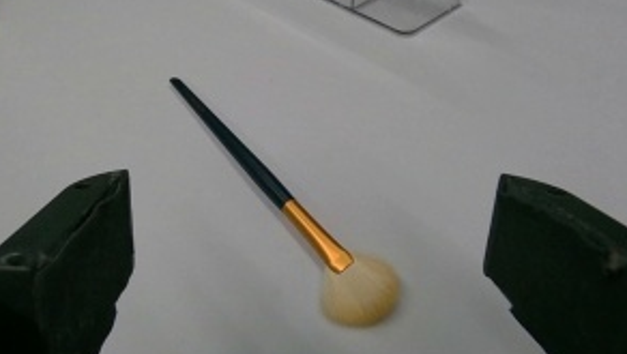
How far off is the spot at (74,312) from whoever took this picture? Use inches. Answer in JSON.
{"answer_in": 2.7}
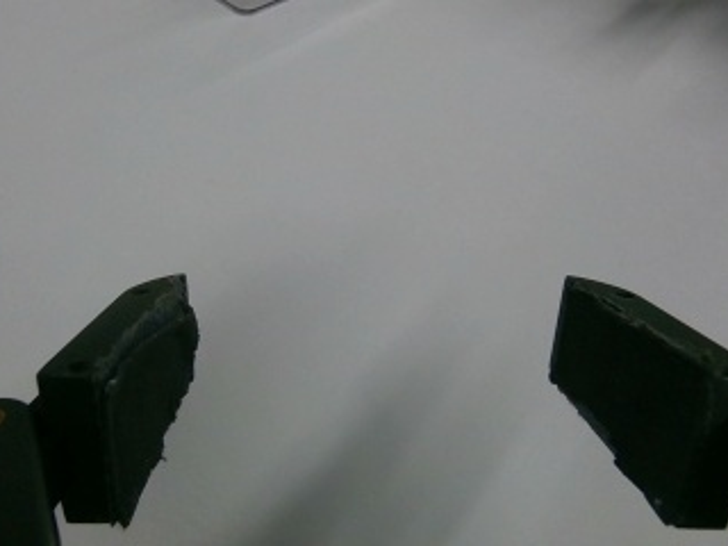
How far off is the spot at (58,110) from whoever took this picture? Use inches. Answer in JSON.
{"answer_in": 8.8}
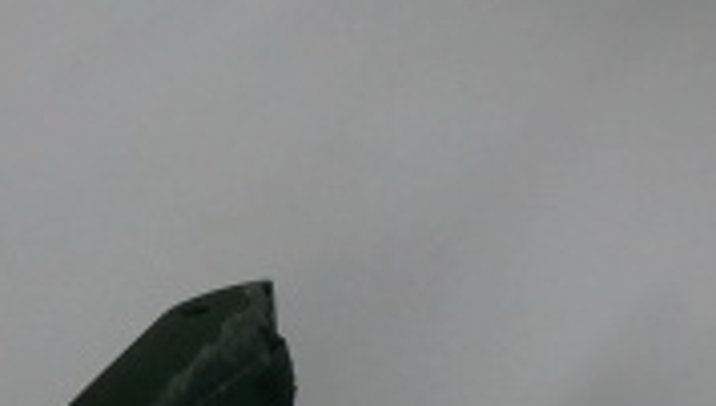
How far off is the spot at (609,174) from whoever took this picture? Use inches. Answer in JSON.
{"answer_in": 8.8}
